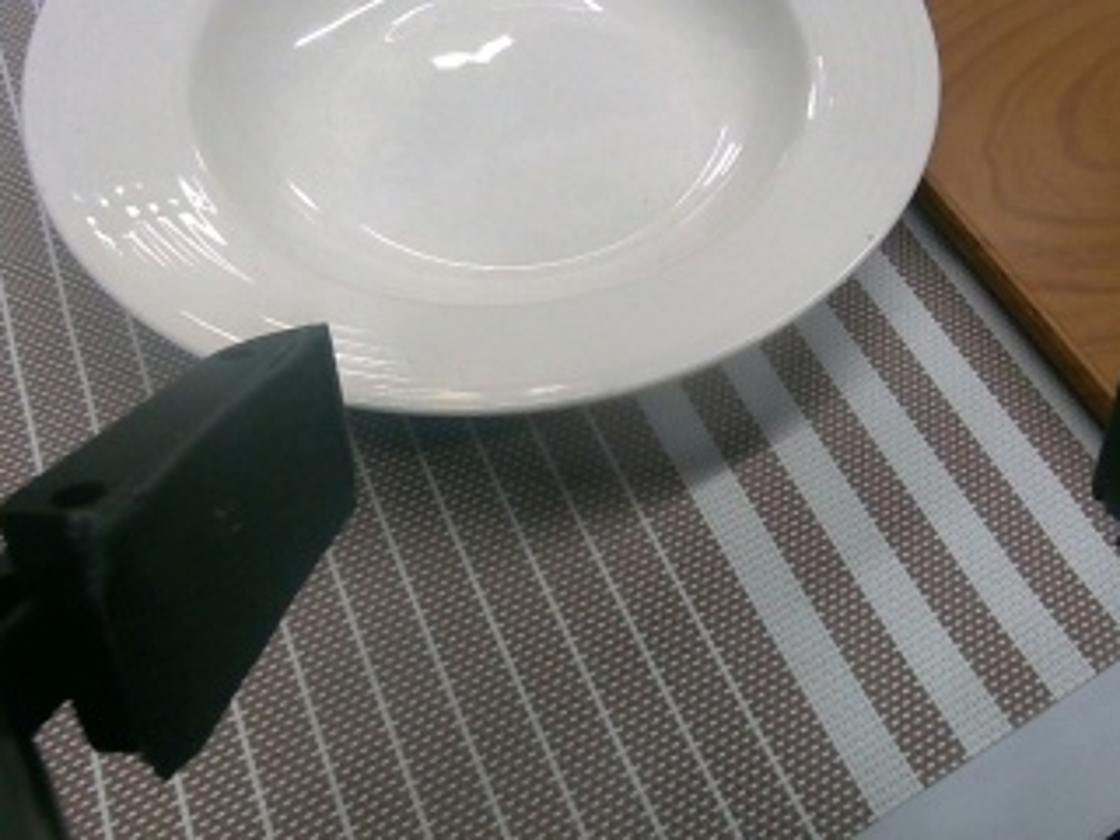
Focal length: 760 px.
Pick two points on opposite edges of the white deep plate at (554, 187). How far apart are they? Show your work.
Real span ≈ 18.1 cm
Edge pixels: (47, 206), (904, 206)
Apparent span = 904 - 47 = 857 px
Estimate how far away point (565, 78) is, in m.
0.217
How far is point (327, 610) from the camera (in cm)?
15.7
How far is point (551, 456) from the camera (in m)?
0.174
